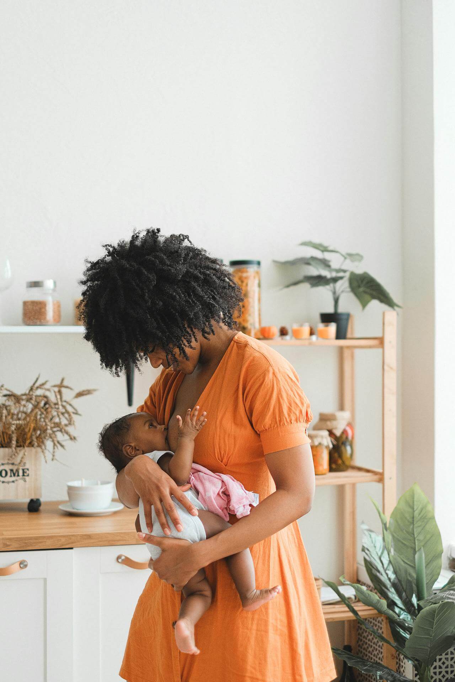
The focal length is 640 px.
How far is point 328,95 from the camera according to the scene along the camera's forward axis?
2729 millimetres

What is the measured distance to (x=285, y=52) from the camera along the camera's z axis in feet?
8.80

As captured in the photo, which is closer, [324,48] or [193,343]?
[193,343]

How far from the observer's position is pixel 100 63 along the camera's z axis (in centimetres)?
250

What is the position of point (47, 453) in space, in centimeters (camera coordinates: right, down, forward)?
(-69, 43, 245)

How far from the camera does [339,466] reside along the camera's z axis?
2514mm

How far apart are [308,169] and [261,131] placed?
0.83 feet

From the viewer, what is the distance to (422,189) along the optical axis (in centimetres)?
266

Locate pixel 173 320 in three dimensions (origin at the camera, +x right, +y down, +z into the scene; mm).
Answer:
(-103, -38, 1219)

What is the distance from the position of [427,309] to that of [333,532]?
1.02 meters

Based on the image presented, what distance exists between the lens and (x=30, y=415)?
7.23 ft

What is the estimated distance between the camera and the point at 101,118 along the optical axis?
2.50m

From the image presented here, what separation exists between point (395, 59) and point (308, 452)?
7.31ft

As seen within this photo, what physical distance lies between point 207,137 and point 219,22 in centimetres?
48

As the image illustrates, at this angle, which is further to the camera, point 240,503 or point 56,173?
point 56,173

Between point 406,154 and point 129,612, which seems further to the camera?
point 406,154

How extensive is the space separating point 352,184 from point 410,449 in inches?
45.4

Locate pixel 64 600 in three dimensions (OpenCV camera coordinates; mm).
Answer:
(-501, 800, 1974)

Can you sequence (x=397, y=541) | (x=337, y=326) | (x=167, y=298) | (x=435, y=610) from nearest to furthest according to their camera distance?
(x=167, y=298) < (x=435, y=610) < (x=397, y=541) < (x=337, y=326)

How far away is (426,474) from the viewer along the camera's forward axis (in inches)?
102

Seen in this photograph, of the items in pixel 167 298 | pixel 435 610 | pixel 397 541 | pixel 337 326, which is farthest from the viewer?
pixel 337 326

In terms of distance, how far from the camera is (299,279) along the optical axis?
2.69 metres

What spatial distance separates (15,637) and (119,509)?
0.53m
